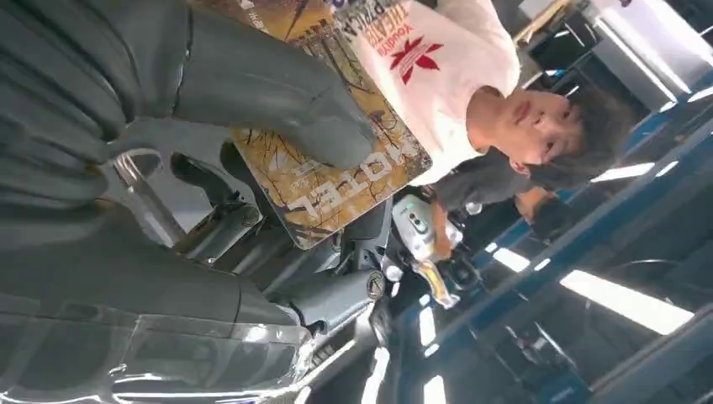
(1) Can you estimate how far pixel [144, 154] is from pixel [428, 267]? In meters, please. Digits only.
Solution: 1.65
(2) Can you measure pixel [139, 164] to pixel [151, 203]? In meters, please. Digits only.
Solution: 0.22
(3) How far is pixel [139, 164] from where the picture was taken? In meters, please. Digits only.
Solution: 1.97
(4) What's the camera's distance to pixel [144, 154]? In meters, please. Digits only.
Solution: 1.93
(5) depth from camera for pixel [151, 203]
In meters, please. Digits only.
Solution: 1.98
(6) Given 4 m, is pixel [428, 267] nearer the camera than that?
Solution: yes
